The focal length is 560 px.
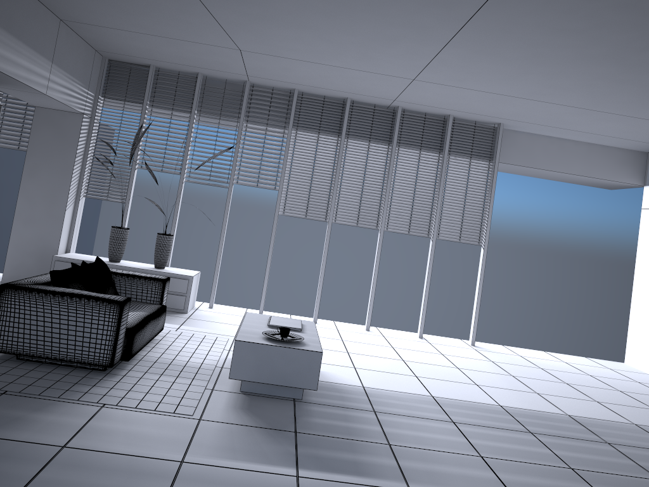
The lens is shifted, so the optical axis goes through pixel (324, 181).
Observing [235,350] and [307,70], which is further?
[307,70]

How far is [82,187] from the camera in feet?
24.0

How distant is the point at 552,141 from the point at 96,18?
6224 mm

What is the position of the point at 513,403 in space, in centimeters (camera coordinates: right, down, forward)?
(167, 197, 496)

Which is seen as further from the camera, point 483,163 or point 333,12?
point 483,163

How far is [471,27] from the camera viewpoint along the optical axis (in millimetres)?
4496

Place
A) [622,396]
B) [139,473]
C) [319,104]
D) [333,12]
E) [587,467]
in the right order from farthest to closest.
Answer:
[319,104] > [622,396] > [333,12] > [587,467] > [139,473]

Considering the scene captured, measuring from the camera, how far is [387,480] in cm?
303

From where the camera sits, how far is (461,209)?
7724mm

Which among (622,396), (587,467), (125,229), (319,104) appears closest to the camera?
(587,467)

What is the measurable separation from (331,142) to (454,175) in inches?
69.2

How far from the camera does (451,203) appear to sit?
7749mm

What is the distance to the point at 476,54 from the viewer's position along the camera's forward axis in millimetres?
5118

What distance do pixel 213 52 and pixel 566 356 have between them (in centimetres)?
627

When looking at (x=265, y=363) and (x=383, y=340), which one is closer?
(x=265, y=363)

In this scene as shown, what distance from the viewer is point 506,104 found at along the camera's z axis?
6.72m

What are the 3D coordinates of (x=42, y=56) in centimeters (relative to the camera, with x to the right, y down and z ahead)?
(-291, -128, 576)

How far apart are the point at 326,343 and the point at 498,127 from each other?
3828 millimetres

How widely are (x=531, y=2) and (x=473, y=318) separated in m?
4.86

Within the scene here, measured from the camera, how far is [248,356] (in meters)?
4.07

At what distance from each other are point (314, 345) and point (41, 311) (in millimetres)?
1996

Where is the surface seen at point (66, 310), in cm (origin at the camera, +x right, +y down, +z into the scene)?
(-184, 92, 400)

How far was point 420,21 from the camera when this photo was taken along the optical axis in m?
4.53
